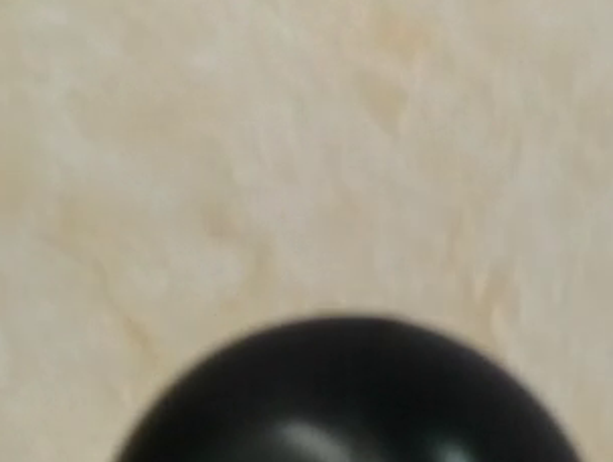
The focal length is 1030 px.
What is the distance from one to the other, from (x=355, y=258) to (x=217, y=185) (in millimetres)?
62

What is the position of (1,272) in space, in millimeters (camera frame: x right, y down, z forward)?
(-110, 15, 365)

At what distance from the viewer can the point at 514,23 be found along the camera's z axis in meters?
0.53

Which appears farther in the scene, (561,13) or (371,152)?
(561,13)

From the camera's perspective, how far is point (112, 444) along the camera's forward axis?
33.5 cm

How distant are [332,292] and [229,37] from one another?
0.14 meters

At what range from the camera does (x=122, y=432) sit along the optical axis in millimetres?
339

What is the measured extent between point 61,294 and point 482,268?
0.17 m

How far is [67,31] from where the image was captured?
17.60 inches

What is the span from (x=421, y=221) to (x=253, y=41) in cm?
11.8

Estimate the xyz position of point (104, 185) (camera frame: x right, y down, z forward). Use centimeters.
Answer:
(-7.9, -1.8, 40.0)

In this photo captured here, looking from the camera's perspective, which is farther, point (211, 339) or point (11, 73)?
point (11, 73)

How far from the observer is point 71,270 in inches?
14.68

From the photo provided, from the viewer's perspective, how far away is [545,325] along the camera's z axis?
40.9 centimetres

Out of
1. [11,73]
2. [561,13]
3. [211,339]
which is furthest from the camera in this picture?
[561,13]

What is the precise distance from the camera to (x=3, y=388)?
1.110 feet

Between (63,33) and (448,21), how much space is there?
0.19 metres

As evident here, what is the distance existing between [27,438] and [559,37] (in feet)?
1.13

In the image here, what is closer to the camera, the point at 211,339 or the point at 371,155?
the point at 211,339

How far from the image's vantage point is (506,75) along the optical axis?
49.9 cm

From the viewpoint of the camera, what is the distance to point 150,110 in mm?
430

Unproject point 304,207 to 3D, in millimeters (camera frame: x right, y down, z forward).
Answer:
(-1, -9, 417)

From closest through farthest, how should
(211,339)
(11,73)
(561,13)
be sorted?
(211,339) < (11,73) < (561,13)
